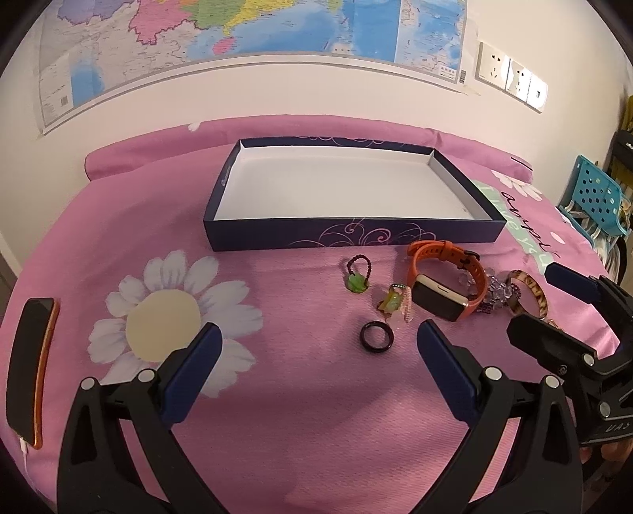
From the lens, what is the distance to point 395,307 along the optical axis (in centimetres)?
15.5

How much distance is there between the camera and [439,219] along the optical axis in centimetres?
19.1

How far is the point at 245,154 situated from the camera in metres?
0.303

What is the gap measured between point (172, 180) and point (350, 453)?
336 mm

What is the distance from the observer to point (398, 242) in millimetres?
208

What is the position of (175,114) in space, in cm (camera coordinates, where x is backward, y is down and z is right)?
(-31.5, -24.4, -24.8)

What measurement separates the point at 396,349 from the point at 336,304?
0.166 feet

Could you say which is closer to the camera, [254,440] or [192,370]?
[192,370]

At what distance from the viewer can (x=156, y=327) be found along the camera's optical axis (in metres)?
0.135

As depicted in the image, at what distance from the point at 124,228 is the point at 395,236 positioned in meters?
0.277

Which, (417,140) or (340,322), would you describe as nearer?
(340,322)

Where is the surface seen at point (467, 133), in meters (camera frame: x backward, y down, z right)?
(-0.393, -0.255, 0.310)

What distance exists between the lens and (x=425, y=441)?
0.098 metres

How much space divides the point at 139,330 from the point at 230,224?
10.5 centimetres

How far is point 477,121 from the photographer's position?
374 millimetres

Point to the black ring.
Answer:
(376,335)

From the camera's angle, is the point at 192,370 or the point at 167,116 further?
the point at 167,116

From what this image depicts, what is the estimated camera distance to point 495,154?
409 mm
